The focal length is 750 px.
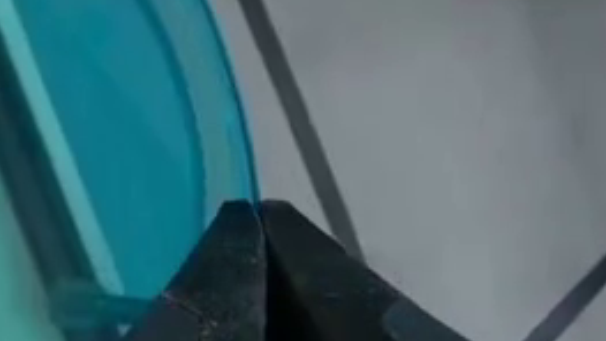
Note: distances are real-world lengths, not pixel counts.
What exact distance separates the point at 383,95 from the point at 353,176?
10.53 inches

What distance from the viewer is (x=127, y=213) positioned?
4.20 inches

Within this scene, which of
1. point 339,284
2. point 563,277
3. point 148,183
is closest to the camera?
point 339,284

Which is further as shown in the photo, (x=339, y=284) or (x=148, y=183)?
(x=148, y=183)

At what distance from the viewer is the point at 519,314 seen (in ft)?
7.552

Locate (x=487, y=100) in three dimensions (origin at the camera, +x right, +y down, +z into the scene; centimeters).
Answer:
(54.7, -22.0, 236.3)

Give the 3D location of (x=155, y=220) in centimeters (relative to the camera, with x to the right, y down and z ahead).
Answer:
(-2.1, 0.7, 10.6)

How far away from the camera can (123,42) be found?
10.4 centimetres

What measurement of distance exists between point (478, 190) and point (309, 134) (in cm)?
68.2

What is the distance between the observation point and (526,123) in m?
2.502

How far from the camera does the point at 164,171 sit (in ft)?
0.347

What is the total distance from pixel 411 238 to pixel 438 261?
0.126m

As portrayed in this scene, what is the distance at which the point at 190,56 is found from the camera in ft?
0.342

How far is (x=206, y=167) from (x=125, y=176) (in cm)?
1.2

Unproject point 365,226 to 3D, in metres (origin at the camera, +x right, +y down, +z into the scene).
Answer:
(0.142, 0.132, 1.878)

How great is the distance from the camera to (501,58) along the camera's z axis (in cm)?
245.3

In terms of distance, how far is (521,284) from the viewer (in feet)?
7.667

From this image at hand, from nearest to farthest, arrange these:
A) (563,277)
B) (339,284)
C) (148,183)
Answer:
(339,284)
(148,183)
(563,277)

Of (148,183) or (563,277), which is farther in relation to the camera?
(563,277)

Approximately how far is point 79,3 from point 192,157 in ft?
0.090

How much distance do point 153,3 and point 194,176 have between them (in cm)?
2.5

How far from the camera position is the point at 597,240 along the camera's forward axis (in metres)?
2.685
